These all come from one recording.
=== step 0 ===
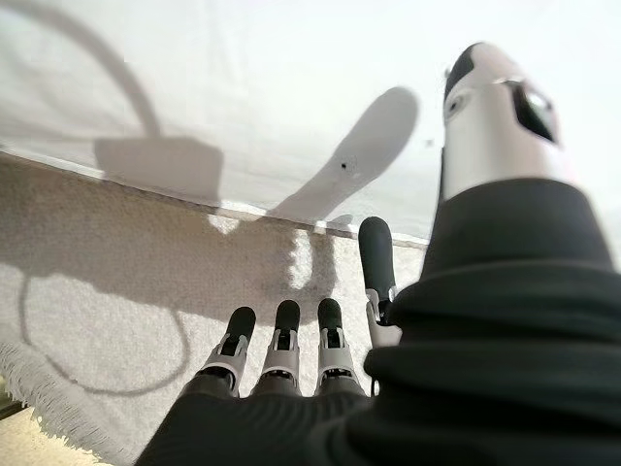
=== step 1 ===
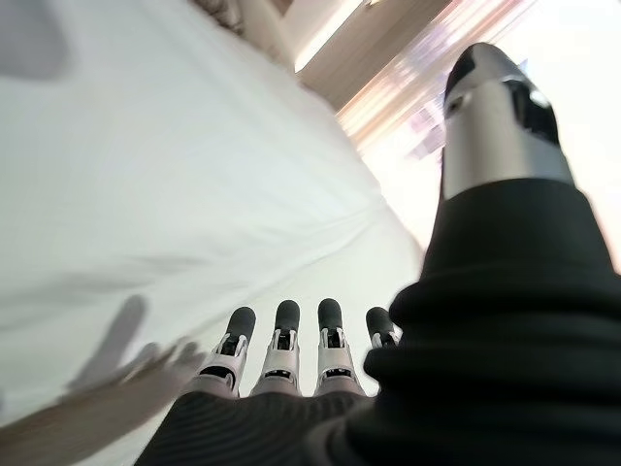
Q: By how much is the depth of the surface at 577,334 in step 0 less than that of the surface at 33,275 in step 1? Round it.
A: 0.13 m
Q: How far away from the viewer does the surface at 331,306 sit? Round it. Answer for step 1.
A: approximately 0.14 m
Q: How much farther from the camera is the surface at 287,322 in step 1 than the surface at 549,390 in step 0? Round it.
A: 0.08 m
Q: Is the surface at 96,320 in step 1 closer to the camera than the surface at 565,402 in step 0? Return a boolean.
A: false
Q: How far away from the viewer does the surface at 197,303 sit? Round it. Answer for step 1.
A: approximately 0.23 m
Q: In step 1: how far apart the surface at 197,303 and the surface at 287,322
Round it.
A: approximately 0.13 m
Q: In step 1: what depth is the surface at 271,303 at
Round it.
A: approximately 0.28 m
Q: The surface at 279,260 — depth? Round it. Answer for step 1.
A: approximately 0.32 m
